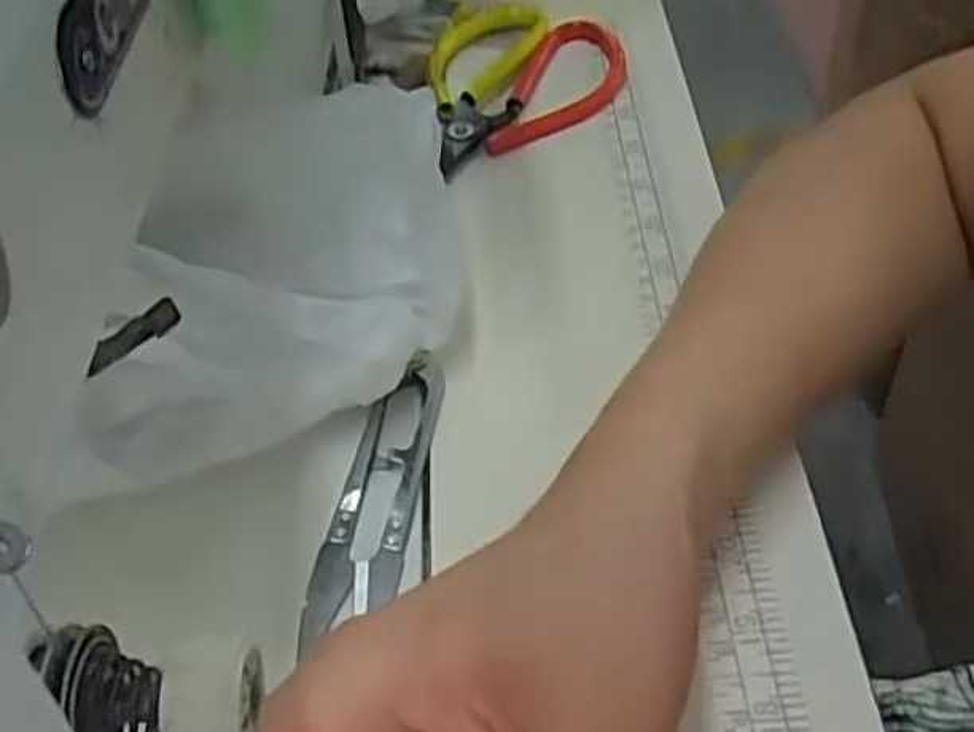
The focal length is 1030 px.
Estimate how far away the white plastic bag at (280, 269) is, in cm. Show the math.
Edge pixels: (423, 89), (56, 504)
Actual size ≈ 17.1 cm
Apparent size = sqrt((423 - 56)^2 + (504 - 89)^2) = 554 px
Depth = focal length * actual size / apparent size = 1030 * 17.1 / 554 = 31.8 cm
